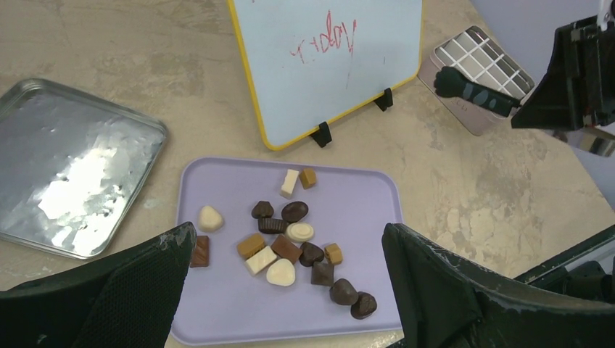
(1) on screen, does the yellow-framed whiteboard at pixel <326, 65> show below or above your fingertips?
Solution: above
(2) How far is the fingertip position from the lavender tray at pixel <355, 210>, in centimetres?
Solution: 30.9 cm
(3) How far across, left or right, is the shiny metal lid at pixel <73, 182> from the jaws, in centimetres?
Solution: 26.7 cm to the left
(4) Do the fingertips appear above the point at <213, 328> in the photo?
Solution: yes
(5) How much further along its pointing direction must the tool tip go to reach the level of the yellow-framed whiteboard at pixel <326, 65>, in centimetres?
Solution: 31.7 cm
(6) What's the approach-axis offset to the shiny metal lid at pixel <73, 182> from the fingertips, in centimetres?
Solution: 15.4 cm
